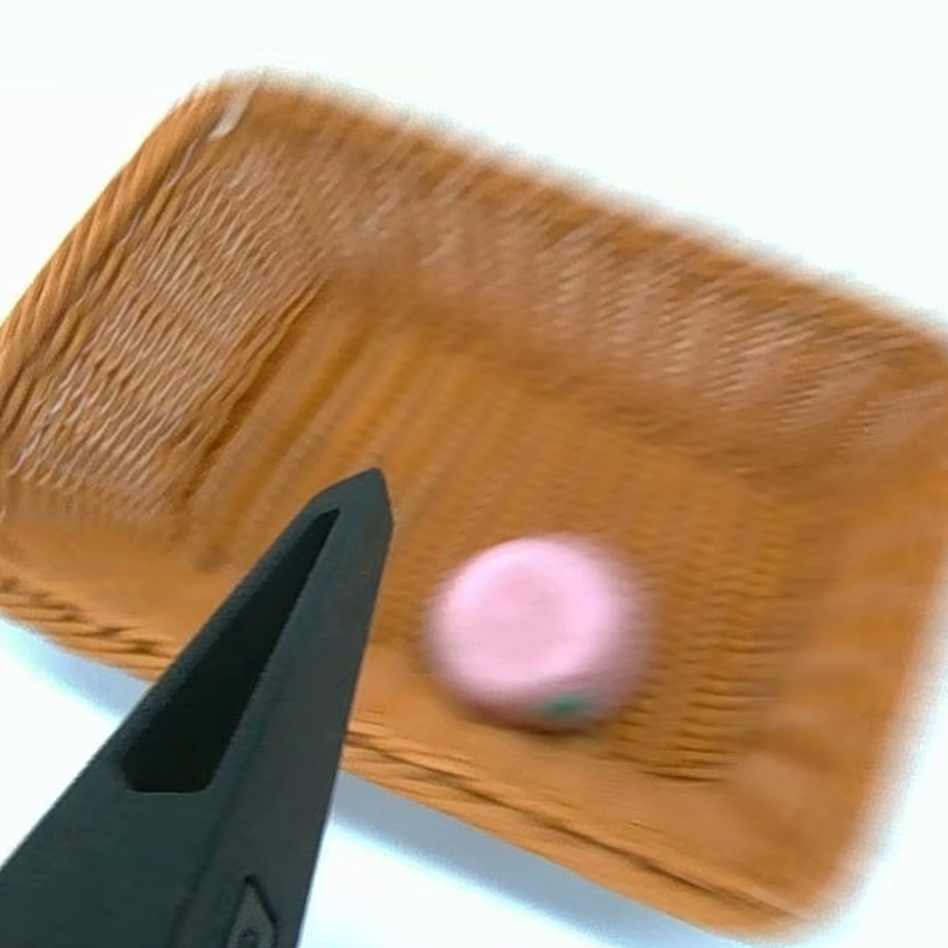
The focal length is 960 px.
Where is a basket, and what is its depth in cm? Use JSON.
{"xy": [335, 299], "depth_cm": 39.7}
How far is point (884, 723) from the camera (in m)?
0.287
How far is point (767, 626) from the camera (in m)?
0.373
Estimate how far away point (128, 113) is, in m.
0.423
